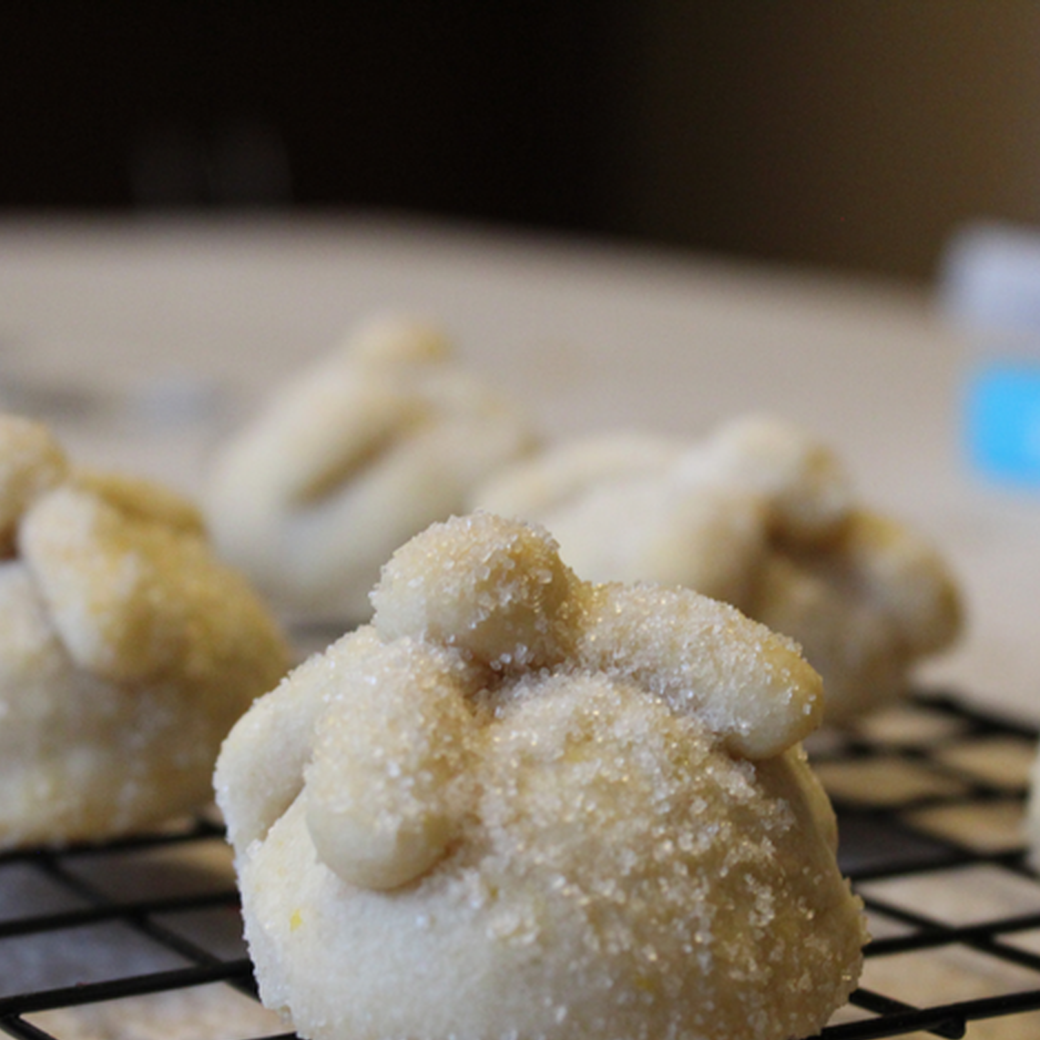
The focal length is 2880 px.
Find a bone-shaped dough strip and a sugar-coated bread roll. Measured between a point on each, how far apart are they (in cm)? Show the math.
Bone-shaped dough strip: at (704, 664), depth: about 30.8 cm
Sugar-coated bread roll: at (539, 826), depth: about 29.7 cm
Offset in the image plane: about 2.4 cm
Depth offset = 30.8 - 29.7 = 1.1 cm
Total distance = sqrt(offset in the image plane^2 + depth offset^2) = sqrt(2.4^2 + 1.1^2) = 2.6 cm
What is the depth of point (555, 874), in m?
0.29
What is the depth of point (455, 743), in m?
0.30
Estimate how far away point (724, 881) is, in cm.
30.4
